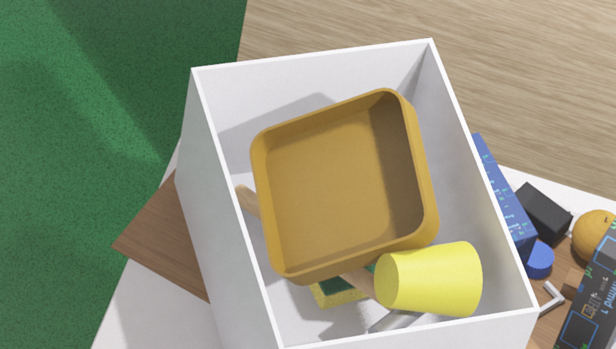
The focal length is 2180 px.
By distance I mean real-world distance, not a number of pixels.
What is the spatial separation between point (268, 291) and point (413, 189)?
0.797 feet

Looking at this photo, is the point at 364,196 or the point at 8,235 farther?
the point at 8,235

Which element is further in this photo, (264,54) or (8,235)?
(8,235)

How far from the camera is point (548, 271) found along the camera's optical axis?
8.887 ft

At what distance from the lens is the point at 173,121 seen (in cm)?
366.7

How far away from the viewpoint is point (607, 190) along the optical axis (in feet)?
10.53

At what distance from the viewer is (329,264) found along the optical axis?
8.165ft

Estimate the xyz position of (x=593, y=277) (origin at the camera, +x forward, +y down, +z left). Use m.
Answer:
(2.495, 0.118, -0.327)

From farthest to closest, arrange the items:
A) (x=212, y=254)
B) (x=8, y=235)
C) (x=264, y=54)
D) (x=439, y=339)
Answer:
(x=8, y=235)
(x=264, y=54)
(x=212, y=254)
(x=439, y=339)

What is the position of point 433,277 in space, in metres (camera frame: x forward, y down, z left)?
(2.462, 0.116, -0.142)

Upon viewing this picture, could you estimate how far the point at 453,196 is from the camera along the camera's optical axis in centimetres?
261.7

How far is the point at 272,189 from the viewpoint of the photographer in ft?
8.50

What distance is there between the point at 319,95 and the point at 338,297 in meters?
0.25

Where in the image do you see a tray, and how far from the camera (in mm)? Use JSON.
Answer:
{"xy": [343, 187], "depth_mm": 2554}

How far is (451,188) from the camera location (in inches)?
103.18

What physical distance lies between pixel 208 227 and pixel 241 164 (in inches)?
6.69

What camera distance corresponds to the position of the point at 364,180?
254.6 cm

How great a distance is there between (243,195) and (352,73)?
20.3cm

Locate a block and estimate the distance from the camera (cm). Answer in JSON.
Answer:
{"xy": [571, 283], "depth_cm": 268.0}
